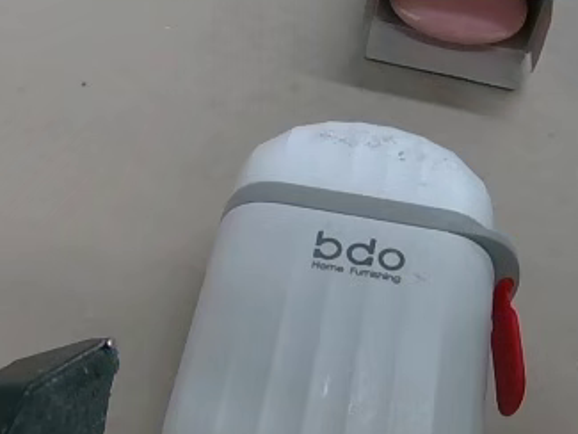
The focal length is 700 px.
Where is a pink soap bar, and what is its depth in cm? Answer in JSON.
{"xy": [463, 11], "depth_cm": 22.8}
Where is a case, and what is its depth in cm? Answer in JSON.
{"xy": [333, 420], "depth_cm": 12.5}
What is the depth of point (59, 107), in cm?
22.1
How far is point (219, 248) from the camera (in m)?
0.150
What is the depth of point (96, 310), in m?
0.183
